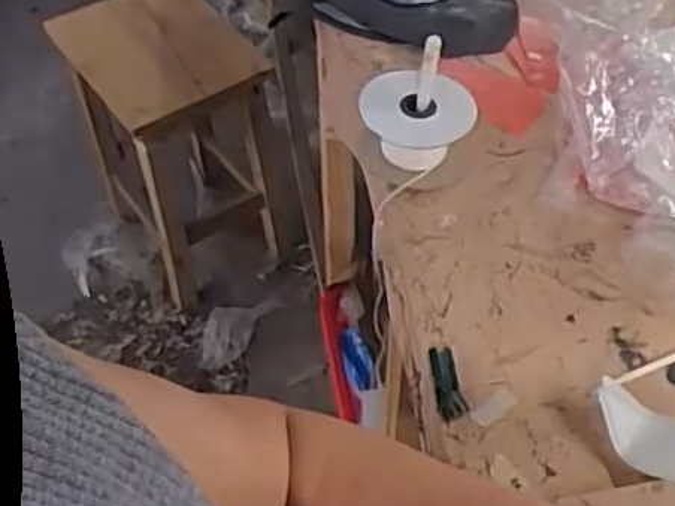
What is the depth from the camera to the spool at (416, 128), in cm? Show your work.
Edges: (359, 112), (478, 112)
True size across the line of sight: about 9.7 cm
Apparent size = 478 - 359 = 119 px
Focal length: about 840 px
Distance = focal length * true size / apparent size = 840 * 9.7 / 119 = 68.5 cm
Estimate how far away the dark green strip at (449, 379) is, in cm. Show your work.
Edges: (433, 346), (456, 419)
True size across the line of sight: about 5.2 cm
Apparent size = sqrt((456 - 433)^2 + (419 - 346)^2) = 77 px
Distance = focal length * true size / apparent size = 840 * 5.2 / 77 = 56.7 cm
